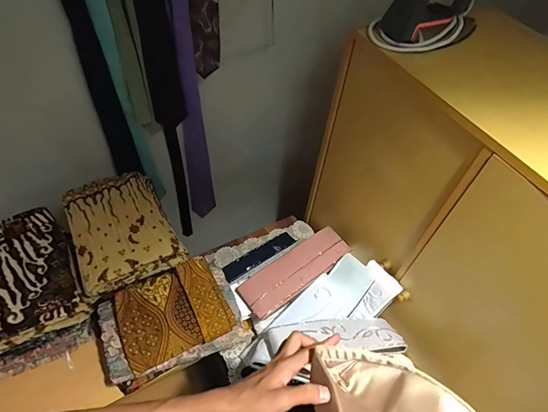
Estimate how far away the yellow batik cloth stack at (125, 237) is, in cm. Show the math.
Endpoints: (96, 181), (140, 279)
True span ≈ 23.1 cm
Span in the image = sqrt((140 - 96)^2 + (279 - 181)^2) = 107 px
Focal length ≈ 350 px
Distance from the camera = focal length * true span / span in the image = 350 * 23.1 / 107 = 75.6 cm
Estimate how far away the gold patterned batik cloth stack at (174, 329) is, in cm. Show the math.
Endpoints: (100, 358), (226, 299)
True span ≈ 27.5 cm
Span in the image = sqrt((226 - 100)^2 + (358 - 299)^2) = 139 px
Distance from the camera = focal length * true span / span in the image = 350 * 27.5 / 139 = 69.2 cm
